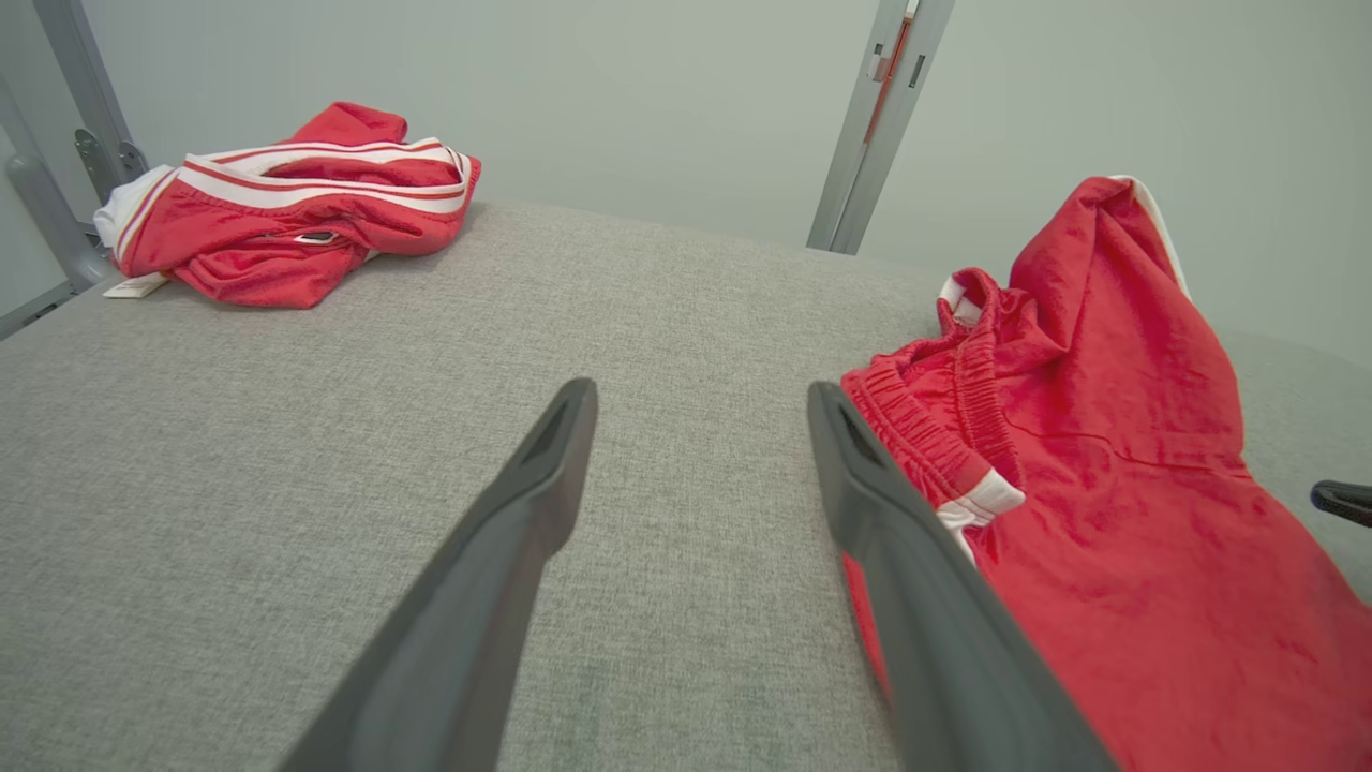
Looking at this picture, how long is the garment located at (254,221)? Tell me briefly.
It comes to about 19.3 centimeters.

Give me the range from the camera to the garment located at (254,221). Tell me briefly.
About 27.0 centimeters from the camera.

